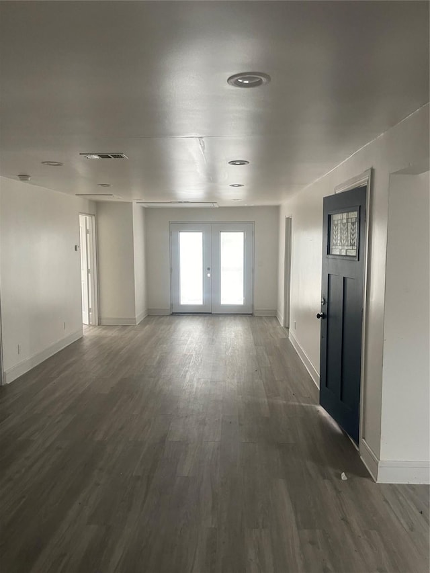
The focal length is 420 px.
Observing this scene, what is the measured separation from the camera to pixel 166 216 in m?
9.21

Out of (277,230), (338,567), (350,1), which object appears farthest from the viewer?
(277,230)

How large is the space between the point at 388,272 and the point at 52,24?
89.1 inches

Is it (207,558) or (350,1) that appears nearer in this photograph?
(350,1)

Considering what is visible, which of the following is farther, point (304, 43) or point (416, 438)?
point (416, 438)

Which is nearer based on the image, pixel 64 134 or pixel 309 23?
pixel 309 23

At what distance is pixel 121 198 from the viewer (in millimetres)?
7262

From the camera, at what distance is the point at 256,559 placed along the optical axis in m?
2.21

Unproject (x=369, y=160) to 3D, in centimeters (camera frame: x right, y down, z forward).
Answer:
(113, -92, 308)

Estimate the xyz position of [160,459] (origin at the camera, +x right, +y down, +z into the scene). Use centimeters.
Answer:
(-42, 132, 324)

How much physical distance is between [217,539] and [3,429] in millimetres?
2343

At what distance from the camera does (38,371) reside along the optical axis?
211 inches

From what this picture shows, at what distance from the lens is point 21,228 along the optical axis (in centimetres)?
519

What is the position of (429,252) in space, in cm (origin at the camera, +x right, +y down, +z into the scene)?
(137, -21, 271)

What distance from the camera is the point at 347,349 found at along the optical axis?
3.53 m

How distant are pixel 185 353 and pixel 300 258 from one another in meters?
2.18

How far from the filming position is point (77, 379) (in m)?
5.12

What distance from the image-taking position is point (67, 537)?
2.38m

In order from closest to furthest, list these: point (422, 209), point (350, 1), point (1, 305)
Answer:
point (350, 1) → point (422, 209) → point (1, 305)

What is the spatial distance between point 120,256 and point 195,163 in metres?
4.69

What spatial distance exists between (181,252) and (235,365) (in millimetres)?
4224

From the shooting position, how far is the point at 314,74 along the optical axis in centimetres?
177

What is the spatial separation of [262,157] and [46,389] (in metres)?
3.41
